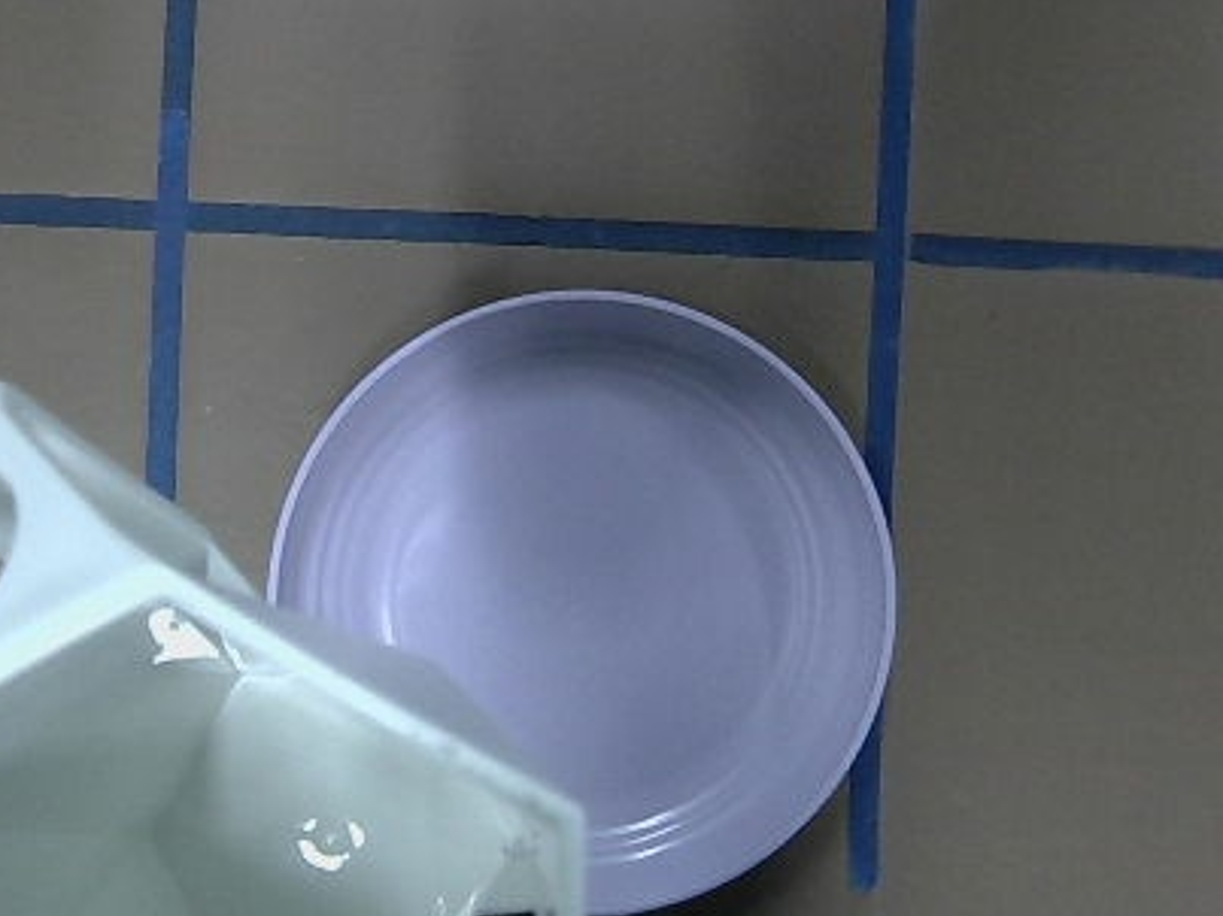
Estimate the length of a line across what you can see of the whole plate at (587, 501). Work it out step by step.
True span ≈ 19.7 cm
Edges: (397, 351), (837, 782)
Span in pixels = √((837 − 397)² + (782 − 351)²) = 616 px
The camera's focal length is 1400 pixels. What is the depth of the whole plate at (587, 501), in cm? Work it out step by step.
Depth = focal length × true span / span in pixels = 1400 × 19.7 / 616 = 44.8 cm
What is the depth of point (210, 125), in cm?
46.4
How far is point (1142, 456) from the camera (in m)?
0.471
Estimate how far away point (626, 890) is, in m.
0.454
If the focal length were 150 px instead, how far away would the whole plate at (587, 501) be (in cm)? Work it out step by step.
Depth = focal length × true span / span in pixels = 150 × 19.7 / 616 = 4.8 cm
